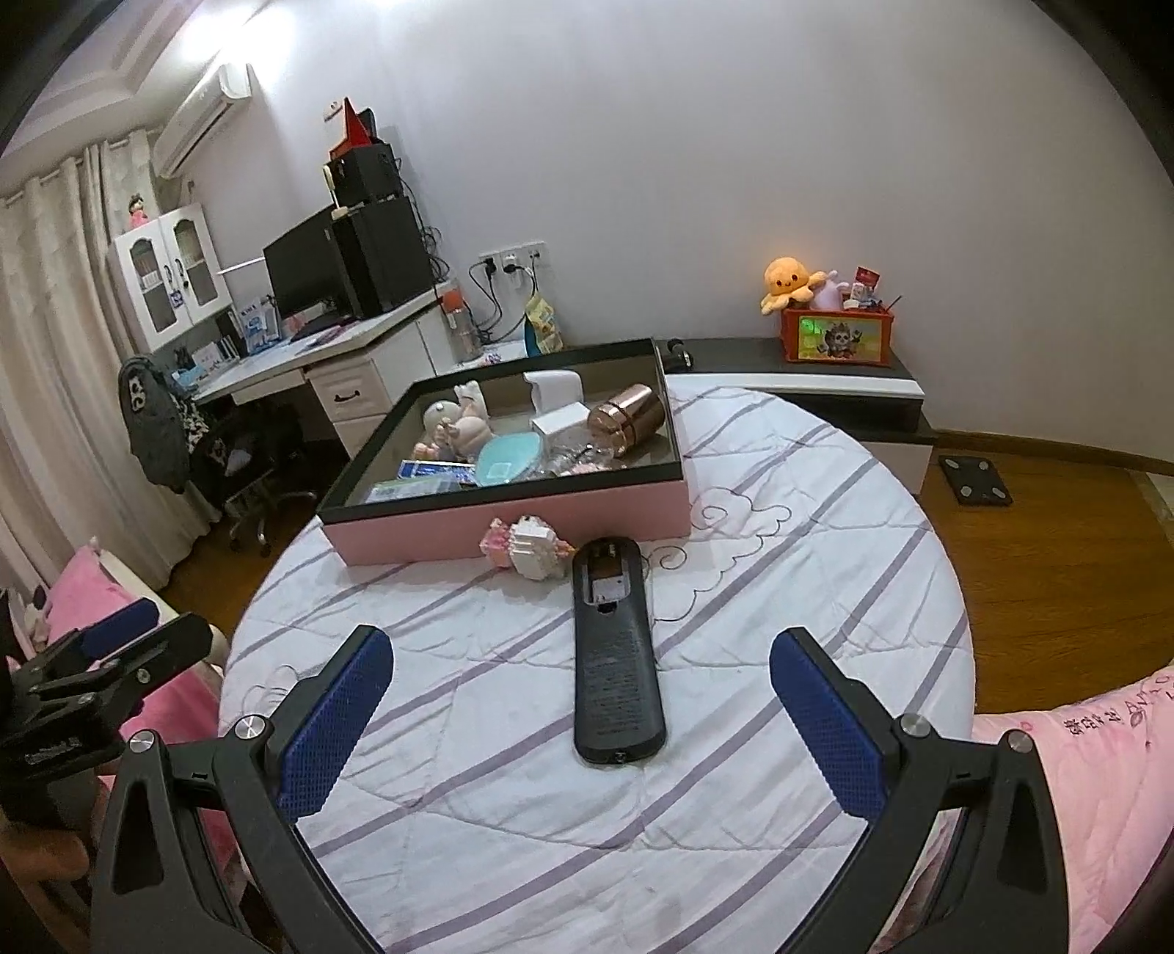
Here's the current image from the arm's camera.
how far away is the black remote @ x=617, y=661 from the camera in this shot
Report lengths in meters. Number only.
0.223
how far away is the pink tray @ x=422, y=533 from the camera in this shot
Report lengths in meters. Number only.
0.313
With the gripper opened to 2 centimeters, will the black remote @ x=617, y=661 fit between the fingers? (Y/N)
N
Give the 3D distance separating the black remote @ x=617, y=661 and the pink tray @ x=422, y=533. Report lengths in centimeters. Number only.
17.1
